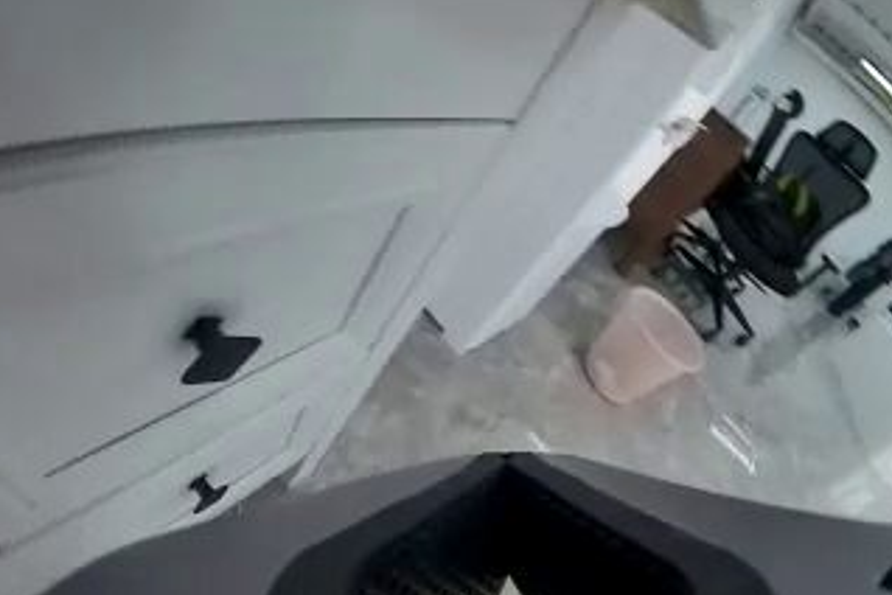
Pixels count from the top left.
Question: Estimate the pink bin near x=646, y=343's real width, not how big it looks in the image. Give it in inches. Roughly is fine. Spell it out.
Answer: Nine inches.

